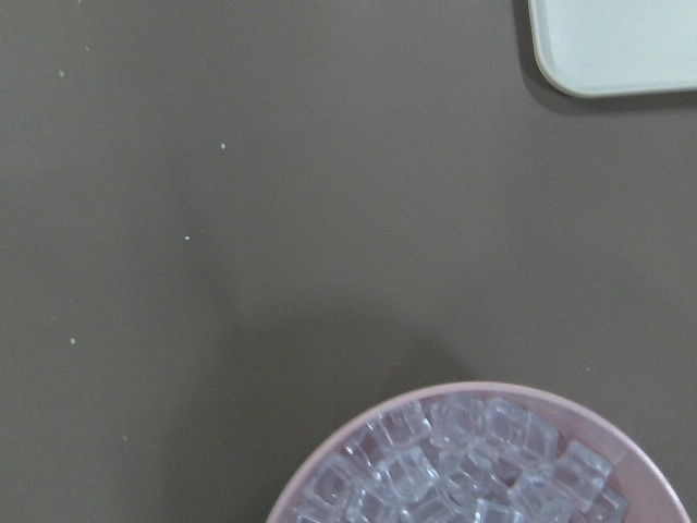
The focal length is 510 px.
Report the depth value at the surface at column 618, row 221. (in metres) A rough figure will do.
Looking through the camera, the surface at column 618, row 221 is about 0.31 m away.
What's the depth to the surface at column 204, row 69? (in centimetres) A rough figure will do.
The depth of the surface at column 204, row 69 is 31 cm.
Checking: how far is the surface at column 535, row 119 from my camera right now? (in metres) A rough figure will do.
The distance between the lens and the surface at column 535, row 119 is 0.31 m.
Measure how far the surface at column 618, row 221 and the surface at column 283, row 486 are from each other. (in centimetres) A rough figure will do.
A string stretched from the surface at column 618, row 221 to the surface at column 283, row 486 would measure 25 cm.
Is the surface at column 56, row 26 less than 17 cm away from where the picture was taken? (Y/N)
N
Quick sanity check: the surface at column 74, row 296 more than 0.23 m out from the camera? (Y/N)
Y
